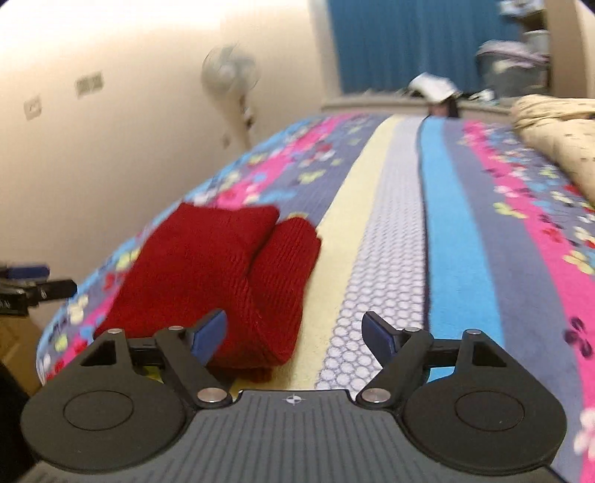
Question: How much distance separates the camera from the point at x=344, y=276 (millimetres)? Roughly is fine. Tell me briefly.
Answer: I'd estimate 400 mm.

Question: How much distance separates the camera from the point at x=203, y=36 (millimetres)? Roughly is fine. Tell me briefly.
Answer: I'd estimate 1661 mm.

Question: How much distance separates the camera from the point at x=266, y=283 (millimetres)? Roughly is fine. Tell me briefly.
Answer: I'd estimate 308 mm.

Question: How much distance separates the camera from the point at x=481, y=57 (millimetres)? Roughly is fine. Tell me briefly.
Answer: I'd estimate 1573 mm.

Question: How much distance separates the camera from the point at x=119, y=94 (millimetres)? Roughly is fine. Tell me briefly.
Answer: I'd estimate 1186 mm.

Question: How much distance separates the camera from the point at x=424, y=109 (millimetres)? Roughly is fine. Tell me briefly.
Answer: I'd estimate 1752 mm.

